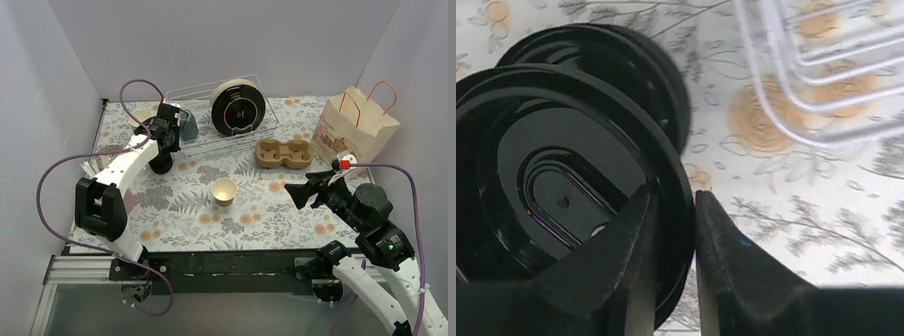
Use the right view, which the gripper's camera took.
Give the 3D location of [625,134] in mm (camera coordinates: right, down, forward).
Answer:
(-15, -9, 136)

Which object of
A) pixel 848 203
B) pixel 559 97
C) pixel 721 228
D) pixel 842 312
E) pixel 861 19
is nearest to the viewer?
pixel 842 312

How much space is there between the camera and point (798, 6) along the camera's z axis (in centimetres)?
24.5

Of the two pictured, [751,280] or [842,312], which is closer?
[842,312]

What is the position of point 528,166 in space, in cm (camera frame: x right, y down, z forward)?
(-4.9, -0.1, 16.1)

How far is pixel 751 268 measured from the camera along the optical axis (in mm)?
87

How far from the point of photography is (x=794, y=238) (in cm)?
27.9

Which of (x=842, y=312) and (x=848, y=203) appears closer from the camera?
(x=842, y=312)

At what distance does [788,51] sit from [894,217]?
10.6cm

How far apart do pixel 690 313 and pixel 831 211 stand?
0.338 ft

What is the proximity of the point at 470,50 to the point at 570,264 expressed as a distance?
0.751 ft

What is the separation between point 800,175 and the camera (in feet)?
0.88

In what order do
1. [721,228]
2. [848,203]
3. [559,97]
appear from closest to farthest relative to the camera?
1. [721,228]
2. [559,97]
3. [848,203]

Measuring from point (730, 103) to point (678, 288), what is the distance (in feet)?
0.46

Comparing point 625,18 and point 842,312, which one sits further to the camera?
point 625,18

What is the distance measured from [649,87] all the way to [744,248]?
0.12m

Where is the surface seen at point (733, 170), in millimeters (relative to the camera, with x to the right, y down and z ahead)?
(29, 1, 273)

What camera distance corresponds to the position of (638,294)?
82mm

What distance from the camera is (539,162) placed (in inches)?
6.25

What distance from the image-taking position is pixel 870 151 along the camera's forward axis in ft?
0.85

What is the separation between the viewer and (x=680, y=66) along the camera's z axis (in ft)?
0.86

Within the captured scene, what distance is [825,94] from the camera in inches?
10.04

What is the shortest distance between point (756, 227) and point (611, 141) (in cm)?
15.2
